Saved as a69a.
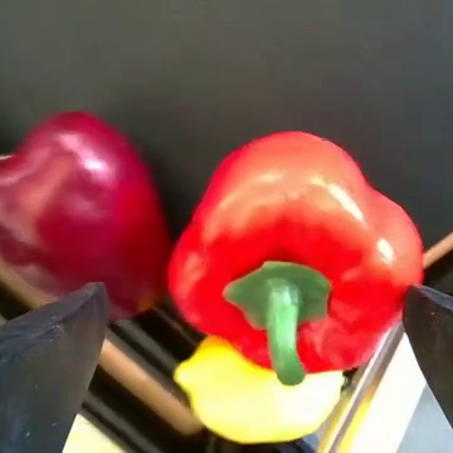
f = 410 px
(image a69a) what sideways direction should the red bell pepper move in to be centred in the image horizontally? left
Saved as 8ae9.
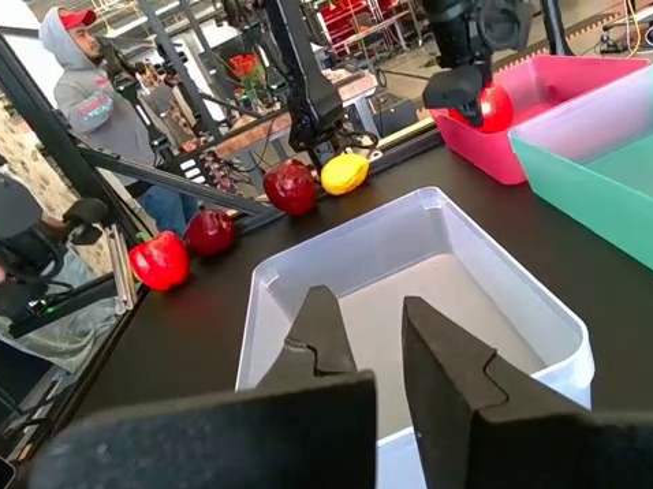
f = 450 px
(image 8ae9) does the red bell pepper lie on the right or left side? left
